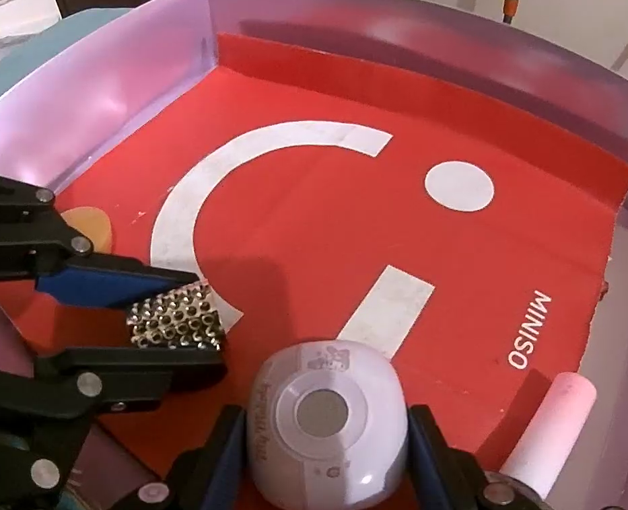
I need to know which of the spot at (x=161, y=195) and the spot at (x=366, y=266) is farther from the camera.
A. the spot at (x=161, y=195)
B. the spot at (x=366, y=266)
A.
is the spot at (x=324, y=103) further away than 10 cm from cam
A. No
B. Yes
B.
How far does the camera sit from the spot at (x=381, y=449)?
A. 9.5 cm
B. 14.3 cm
A.
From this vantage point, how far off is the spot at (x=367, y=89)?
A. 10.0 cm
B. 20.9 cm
B.
